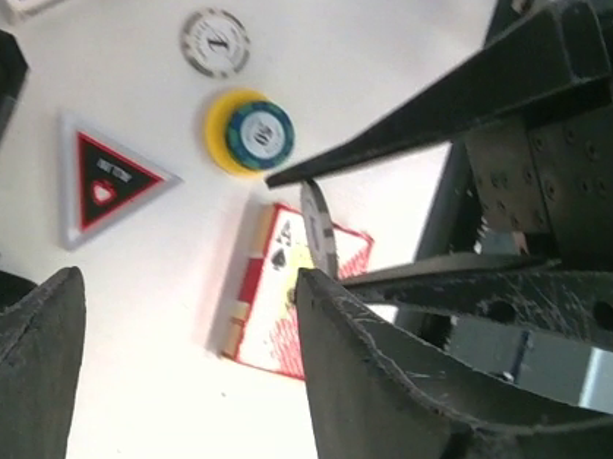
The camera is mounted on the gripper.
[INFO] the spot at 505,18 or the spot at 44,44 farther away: The spot at 505,18
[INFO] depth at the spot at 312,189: 9.2 inches
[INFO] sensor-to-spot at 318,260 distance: 9.6 inches
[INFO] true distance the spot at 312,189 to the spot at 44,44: 7.0 inches
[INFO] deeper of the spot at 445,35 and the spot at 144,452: The spot at 445,35
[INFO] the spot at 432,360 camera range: 3.7 inches
